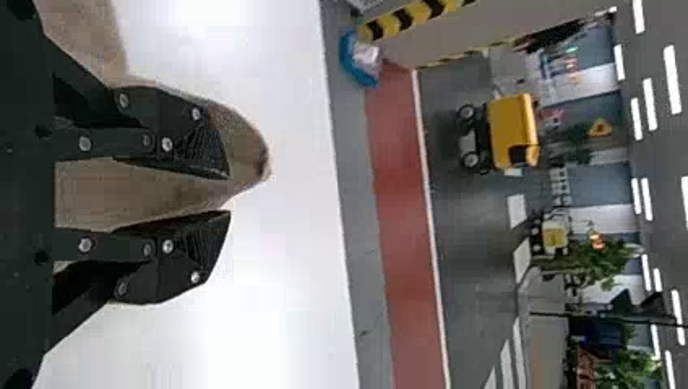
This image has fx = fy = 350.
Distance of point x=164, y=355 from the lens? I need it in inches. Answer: Maybe 10.4 inches.
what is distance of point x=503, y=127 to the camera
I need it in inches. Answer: Maybe 143.2 inches.
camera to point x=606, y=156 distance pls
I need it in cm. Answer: Somewhere near 1237.6 centimeters.
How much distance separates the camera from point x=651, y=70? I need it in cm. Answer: 776.4 centimeters.
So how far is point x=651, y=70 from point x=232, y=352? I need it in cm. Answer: Straight line: 1050.0 centimeters.
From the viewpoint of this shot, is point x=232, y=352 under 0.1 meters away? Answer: no
